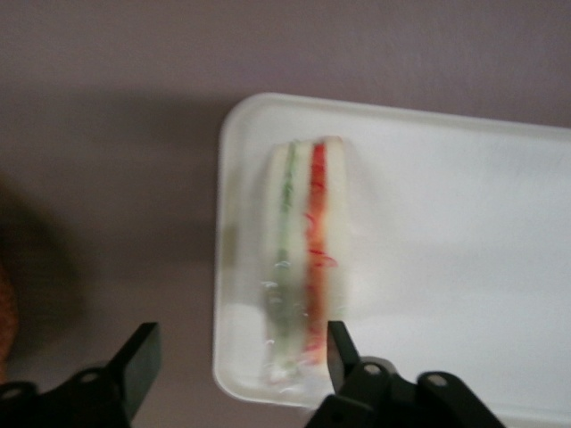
<question>Please report the distance between the lens and the tray near (x=445, y=232). In m, please.</question>
<answer>About 0.263 m.</answer>
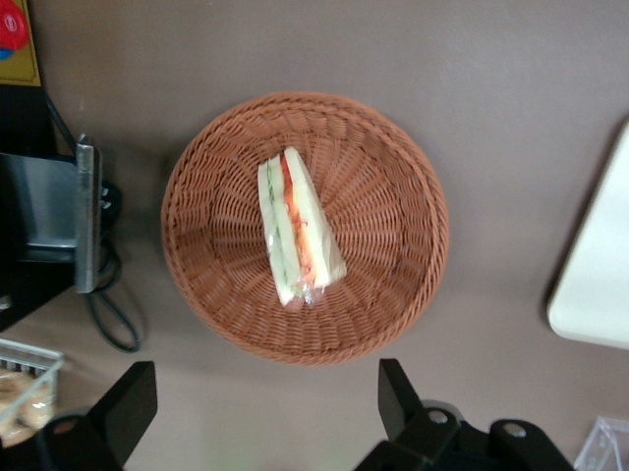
<question>Please report the distance between the lens and the sandwich near (x=298, y=228). In m, please.</question>
<answer>About 0.342 m.</answer>
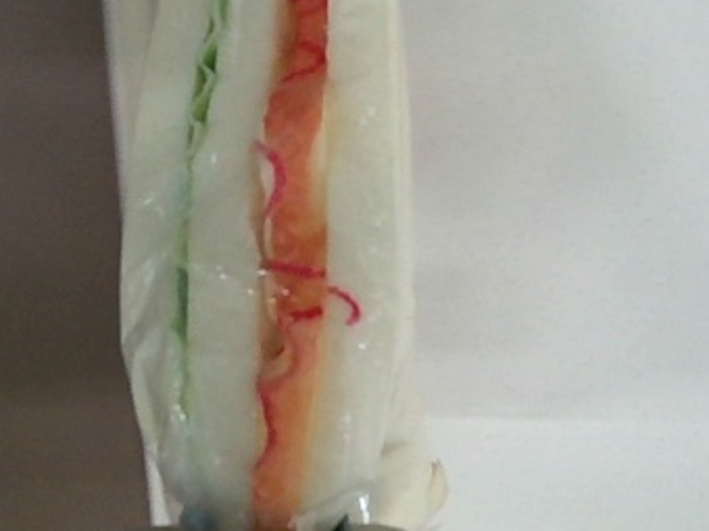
<question>Please report the distance between the lens and the sandwich near (x=270, y=240). In m, please.</question>
<answer>About 0.131 m.</answer>
